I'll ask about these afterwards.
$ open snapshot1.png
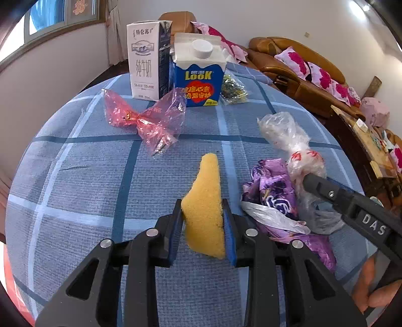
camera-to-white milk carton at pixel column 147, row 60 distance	17.3 cm
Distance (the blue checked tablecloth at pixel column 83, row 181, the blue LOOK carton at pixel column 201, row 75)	20.1 cm
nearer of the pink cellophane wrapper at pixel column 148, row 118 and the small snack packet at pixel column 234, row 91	The pink cellophane wrapper
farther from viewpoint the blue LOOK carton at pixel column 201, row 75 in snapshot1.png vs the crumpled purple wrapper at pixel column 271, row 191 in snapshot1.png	The blue LOOK carton
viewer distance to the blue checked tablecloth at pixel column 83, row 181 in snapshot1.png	13.1 cm
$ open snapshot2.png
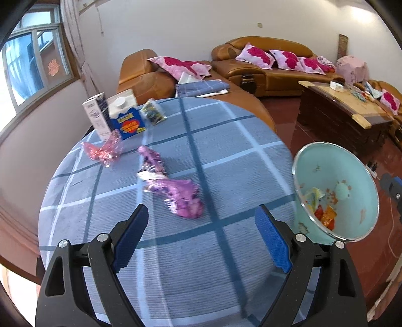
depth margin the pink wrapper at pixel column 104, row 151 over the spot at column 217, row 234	13.0 cm
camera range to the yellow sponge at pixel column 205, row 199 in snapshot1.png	11.1 cm
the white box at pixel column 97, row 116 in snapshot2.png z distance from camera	31.8 cm
